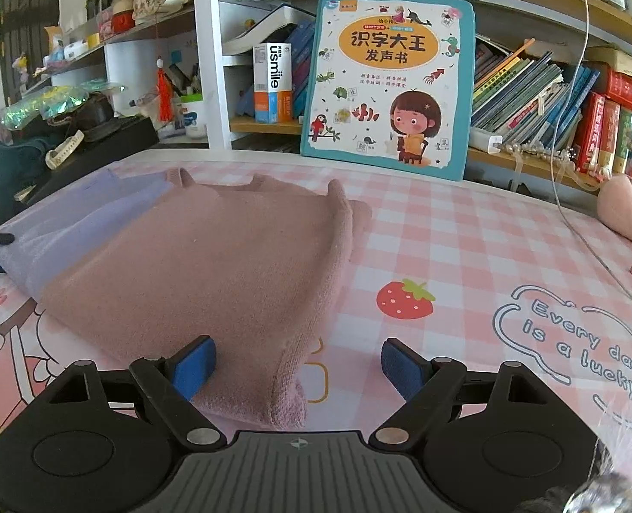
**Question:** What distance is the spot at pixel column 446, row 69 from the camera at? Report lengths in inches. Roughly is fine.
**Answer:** roughly 14 in

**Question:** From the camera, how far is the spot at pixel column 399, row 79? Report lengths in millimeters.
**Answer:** roughly 388 mm

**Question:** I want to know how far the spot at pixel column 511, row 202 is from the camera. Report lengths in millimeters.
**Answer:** roughly 345 mm

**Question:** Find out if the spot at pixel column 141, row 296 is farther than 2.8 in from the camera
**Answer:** yes

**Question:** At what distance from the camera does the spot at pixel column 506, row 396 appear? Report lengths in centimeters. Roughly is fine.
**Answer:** roughly 7 cm

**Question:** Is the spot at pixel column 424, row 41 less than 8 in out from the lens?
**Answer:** no

